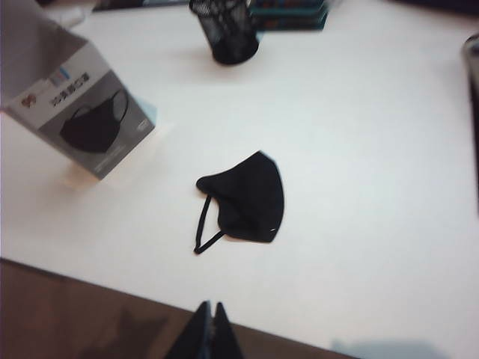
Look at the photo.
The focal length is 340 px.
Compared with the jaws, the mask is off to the right.
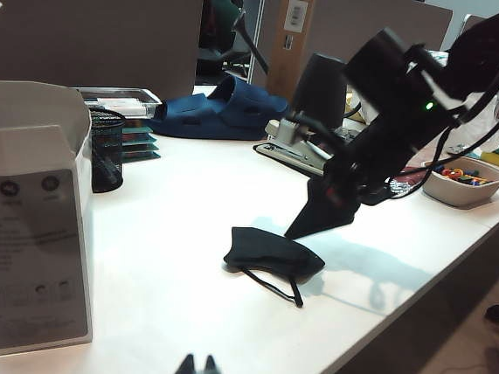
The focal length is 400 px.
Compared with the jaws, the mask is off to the right.
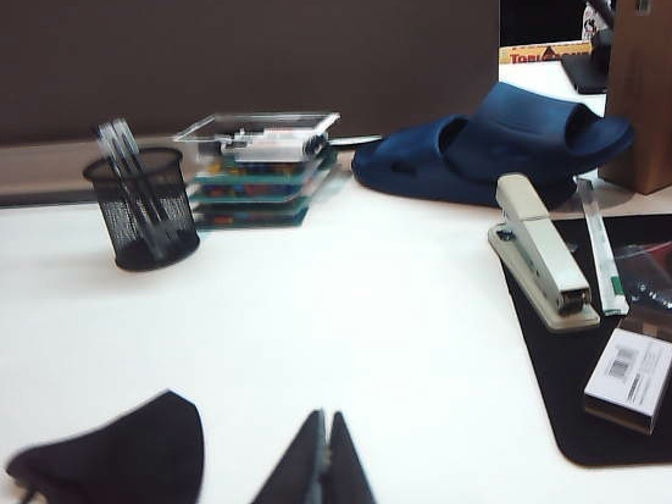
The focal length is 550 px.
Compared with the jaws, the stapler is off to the right.
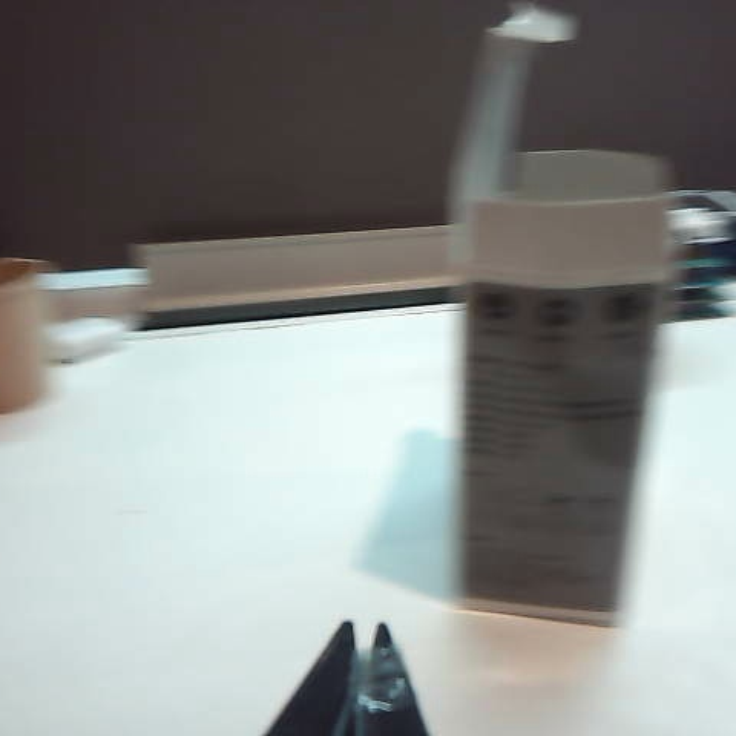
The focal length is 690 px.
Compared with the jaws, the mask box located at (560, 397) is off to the right.
